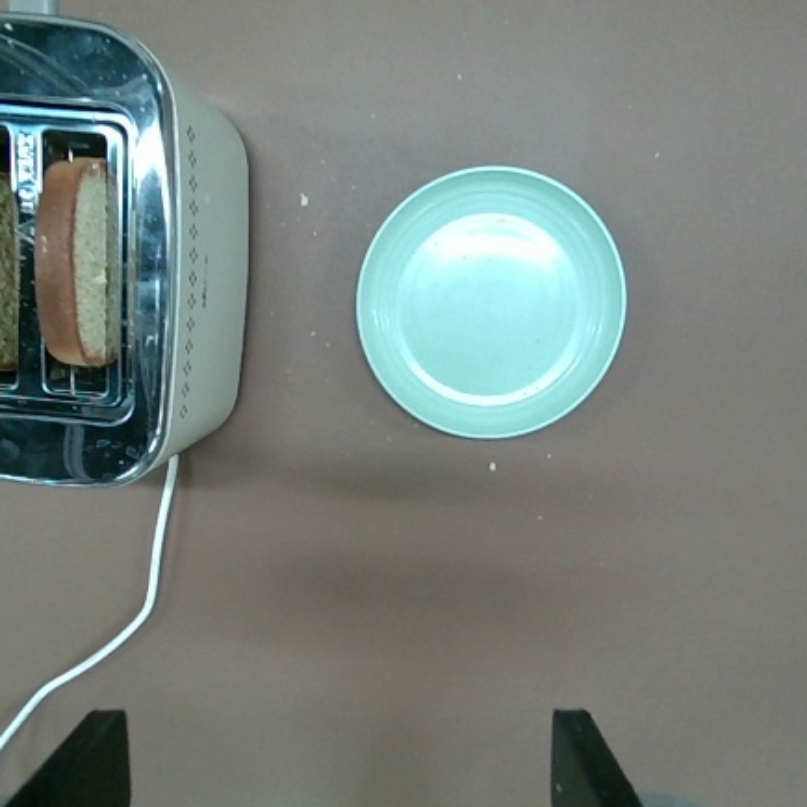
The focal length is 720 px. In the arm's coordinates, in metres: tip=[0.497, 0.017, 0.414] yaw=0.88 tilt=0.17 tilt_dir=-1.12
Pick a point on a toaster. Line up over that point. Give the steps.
Toaster: at (13, 93)
Where the gripper would land: (410, 410)
Error right in the image ≈ -0.194 m
Error up in the image ≈ 0.195 m
Image right, in the arm's axes = (cos(yaw), sin(yaw)) = (cos(0.88), sin(0.88)) = (0.637, 0.771)
Image up, in the arm's axes = (-sin(yaw), cos(yaw)) = (-0.771, 0.637)
Move = error right × image right + error up × image up = -0.194 × (0.637, 0.771) + 0.195 × (-0.771, 0.637) = (-0.274, -0.025) m
Goal = tip + move = (0.497, 0.017) + (-0.274, -0.025) = (0.223, -0.008) m
Distance to move = √((-0.274)² + (-0.025)²) = 0.275 m
Lined up to begin with (within 0.02 m)? 0.275 ≥ 0.02, so no
